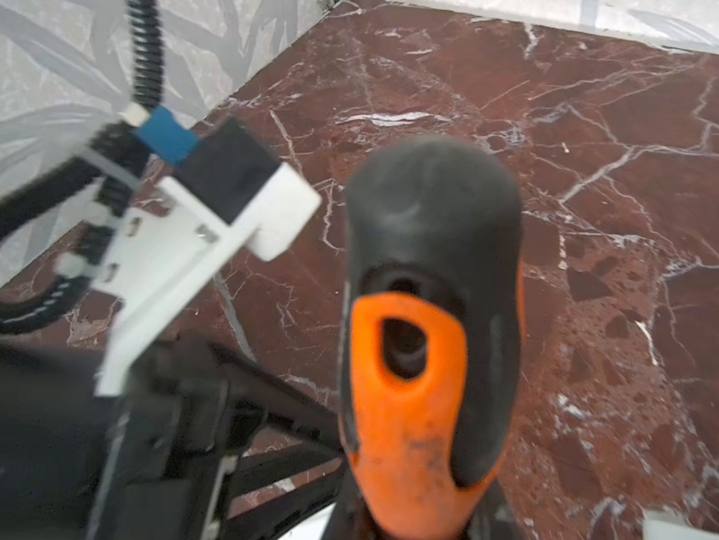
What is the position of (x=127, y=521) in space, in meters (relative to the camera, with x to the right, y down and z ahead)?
(-0.060, 0.061, 0.135)

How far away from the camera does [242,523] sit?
17.7 cm

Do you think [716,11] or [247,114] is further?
[247,114]

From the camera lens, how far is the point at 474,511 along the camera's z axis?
3.15 inches

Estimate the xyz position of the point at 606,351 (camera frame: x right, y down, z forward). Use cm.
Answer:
(15.2, 4.6, 27.0)

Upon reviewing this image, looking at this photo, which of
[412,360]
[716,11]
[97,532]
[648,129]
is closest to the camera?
[412,360]

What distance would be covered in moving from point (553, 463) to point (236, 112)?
466 mm

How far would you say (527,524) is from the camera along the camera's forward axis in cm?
24.1

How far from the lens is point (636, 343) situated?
266 millimetres

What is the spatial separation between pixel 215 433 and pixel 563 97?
1.280 feet

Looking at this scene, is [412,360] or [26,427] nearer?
[412,360]

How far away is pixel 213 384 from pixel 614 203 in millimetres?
299

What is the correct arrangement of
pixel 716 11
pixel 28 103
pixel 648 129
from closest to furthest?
pixel 648 129, pixel 716 11, pixel 28 103

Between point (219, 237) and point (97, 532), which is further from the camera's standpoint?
point (219, 237)

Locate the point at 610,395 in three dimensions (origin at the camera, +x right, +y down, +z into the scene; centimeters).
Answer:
(14.7, 6.8, 25.7)

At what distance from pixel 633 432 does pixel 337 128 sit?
0.36 m

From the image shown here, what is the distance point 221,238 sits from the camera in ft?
0.54

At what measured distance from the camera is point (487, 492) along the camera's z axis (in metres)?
0.08

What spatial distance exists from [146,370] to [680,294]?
294mm

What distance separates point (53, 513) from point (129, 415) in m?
0.04

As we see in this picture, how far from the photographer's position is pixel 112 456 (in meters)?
0.13

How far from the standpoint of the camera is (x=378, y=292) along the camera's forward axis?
0.185ft

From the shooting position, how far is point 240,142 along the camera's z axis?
0.17m
